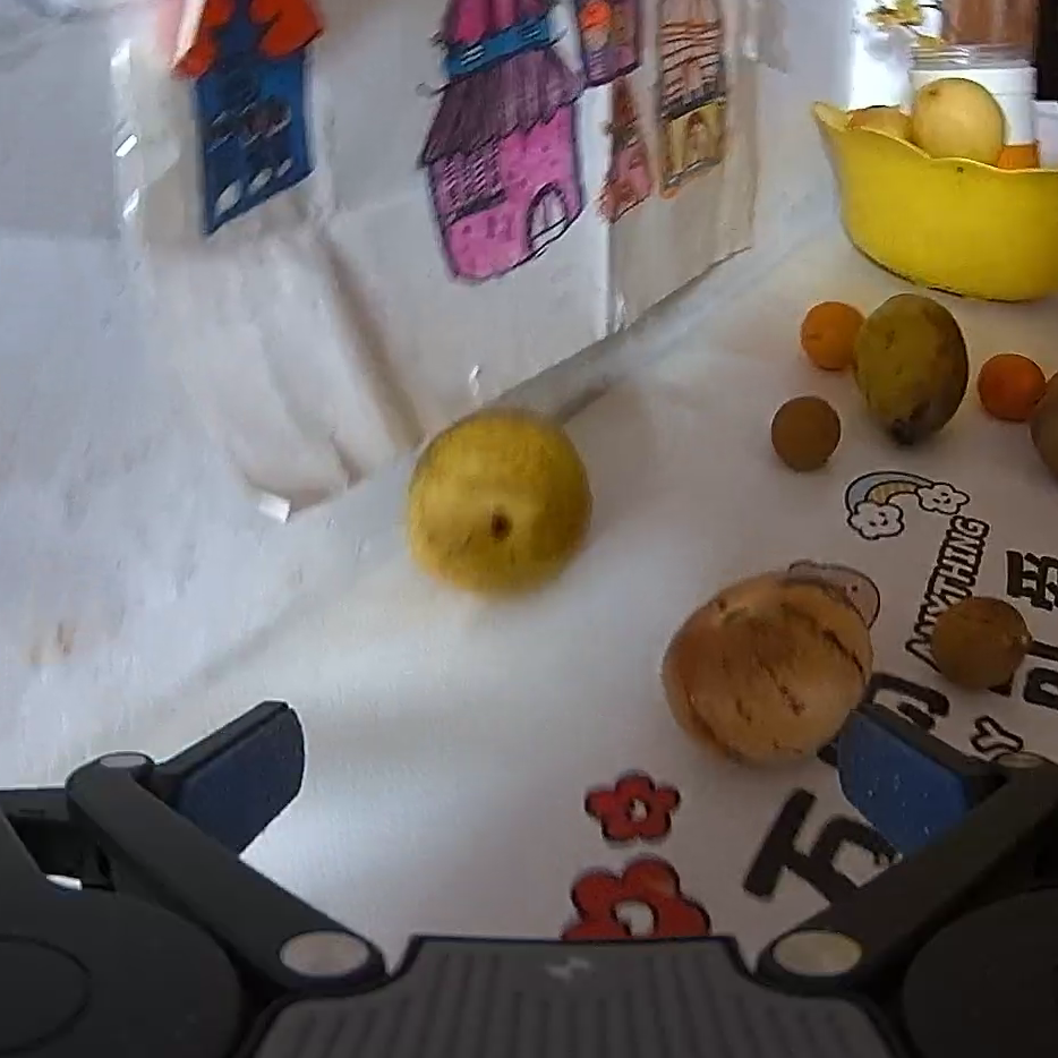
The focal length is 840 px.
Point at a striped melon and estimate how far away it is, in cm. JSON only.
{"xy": [768, 667], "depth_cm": 17.6}
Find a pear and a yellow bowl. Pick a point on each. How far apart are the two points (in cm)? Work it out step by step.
Pear: at (498, 502), depth: about 22.1 cm
Yellow bowl: at (958, 220), depth: about 42.8 cm
Offset across the image: about 29.2 cm
Depth offset = 42.8 - 22.1 = 20.7 cm
Straight-line distance = sqrt(offset across the image^2 + depth offset^2) = sqrt(29.2^2 + 20.7^2) = 35.8 cm
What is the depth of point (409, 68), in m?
0.211
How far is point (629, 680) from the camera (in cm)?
22.4
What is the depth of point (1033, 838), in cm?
7.9
